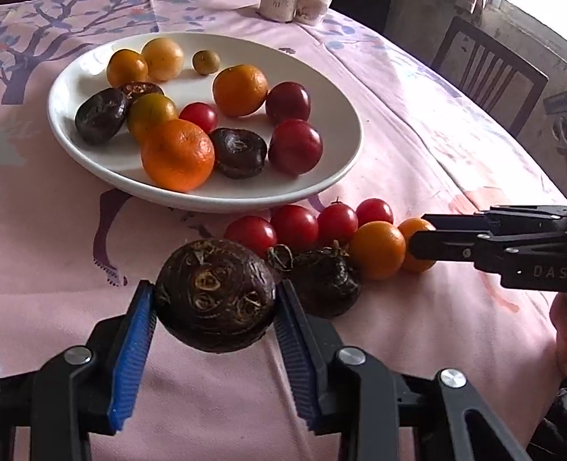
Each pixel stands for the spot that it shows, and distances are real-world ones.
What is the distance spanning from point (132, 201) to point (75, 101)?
0.11 m

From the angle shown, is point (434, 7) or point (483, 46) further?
point (434, 7)

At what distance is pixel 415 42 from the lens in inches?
57.58

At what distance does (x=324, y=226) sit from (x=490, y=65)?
991mm

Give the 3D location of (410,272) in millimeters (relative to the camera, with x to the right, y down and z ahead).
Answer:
(89, 29, 231)

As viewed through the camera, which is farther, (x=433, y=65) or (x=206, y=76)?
(x=433, y=65)

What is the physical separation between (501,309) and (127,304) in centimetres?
26.3

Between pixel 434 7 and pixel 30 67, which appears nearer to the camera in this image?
pixel 30 67

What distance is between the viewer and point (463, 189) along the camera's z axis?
33.2cm

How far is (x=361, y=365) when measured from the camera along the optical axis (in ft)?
0.25

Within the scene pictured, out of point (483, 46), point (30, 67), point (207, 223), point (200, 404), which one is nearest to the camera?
point (200, 404)

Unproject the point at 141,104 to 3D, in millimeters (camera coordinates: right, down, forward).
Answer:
(-95, -86, 212)

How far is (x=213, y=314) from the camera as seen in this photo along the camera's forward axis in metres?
0.10

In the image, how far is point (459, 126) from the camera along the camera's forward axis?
43.6 cm

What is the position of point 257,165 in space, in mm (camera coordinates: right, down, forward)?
(-17, -43, 230)

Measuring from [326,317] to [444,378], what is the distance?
115 mm

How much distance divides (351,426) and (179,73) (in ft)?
1.04

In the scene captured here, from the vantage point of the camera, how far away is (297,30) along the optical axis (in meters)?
0.52

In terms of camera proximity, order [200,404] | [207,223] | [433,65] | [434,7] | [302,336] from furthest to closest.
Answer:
[434,7]
[433,65]
[207,223]
[200,404]
[302,336]

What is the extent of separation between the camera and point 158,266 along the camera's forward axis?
0.607 ft

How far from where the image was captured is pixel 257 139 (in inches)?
9.32

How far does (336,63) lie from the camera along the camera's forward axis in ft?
1.51

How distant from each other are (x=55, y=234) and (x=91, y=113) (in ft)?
0.29
